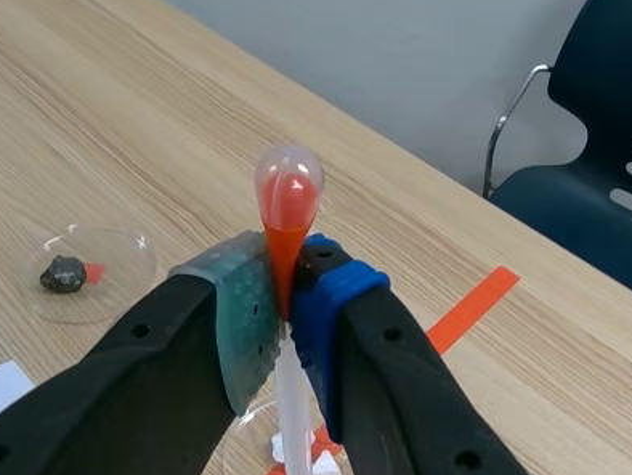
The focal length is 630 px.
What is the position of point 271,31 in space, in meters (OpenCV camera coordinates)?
(-0.076, -0.359, 1.102)

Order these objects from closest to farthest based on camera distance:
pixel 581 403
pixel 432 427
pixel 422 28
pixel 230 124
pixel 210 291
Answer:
pixel 432 427 < pixel 210 291 < pixel 581 403 < pixel 230 124 < pixel 422 28

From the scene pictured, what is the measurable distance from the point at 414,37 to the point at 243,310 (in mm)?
1026

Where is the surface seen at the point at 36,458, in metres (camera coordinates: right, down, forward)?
(-0.028, 0.022, 0.064)

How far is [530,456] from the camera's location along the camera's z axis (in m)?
0.379

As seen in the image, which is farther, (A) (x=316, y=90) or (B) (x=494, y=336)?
(A) (x=316, y=90)

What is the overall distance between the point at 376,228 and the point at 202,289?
0.421m

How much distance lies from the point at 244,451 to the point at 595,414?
9.11 inches

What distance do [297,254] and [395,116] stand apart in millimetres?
1084

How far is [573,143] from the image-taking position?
44.36 inches

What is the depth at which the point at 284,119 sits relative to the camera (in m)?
0.611

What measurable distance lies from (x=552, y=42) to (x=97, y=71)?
28.74 inches

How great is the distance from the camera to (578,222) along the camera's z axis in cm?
100.0

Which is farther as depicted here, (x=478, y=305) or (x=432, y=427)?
(x=478, y=305)

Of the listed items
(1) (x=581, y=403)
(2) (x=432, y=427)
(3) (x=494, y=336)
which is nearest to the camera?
(2) (x=432, y=427)

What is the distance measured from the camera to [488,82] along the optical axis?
1085mm

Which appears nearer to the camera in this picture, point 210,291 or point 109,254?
point 210,291

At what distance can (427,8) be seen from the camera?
1020 mm

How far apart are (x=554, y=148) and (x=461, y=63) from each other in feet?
0.801

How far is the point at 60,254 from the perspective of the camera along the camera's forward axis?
455 mm

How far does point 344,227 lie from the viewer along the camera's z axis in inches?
20.13

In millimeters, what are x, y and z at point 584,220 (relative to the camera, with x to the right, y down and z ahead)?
(438, -28, 1003)

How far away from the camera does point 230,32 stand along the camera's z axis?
1.118 meters
